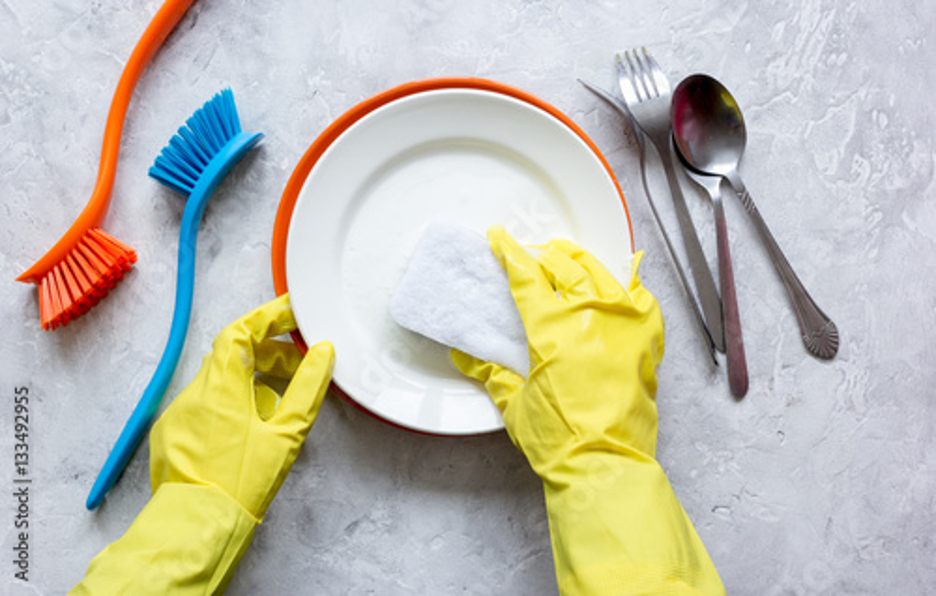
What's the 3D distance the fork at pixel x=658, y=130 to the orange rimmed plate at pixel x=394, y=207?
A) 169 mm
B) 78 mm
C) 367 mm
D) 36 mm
A
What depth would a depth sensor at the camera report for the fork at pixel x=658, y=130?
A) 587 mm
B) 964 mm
A
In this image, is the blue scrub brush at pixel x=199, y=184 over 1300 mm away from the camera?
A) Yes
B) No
B
